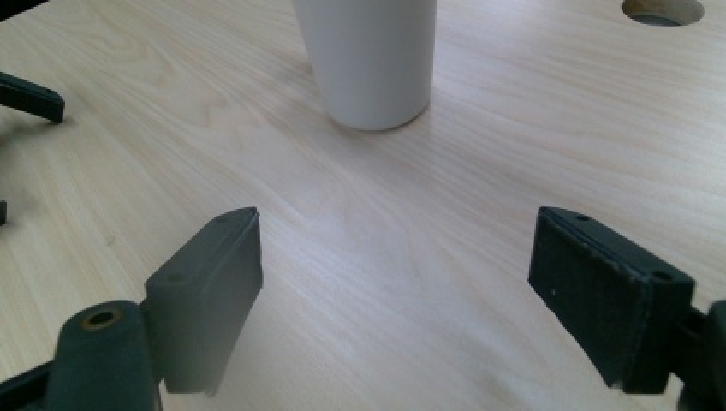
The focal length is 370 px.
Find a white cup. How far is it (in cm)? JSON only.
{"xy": [368, 36], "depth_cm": 17.5}
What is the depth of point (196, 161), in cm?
23.5
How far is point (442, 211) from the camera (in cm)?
18.9
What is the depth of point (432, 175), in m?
0.20
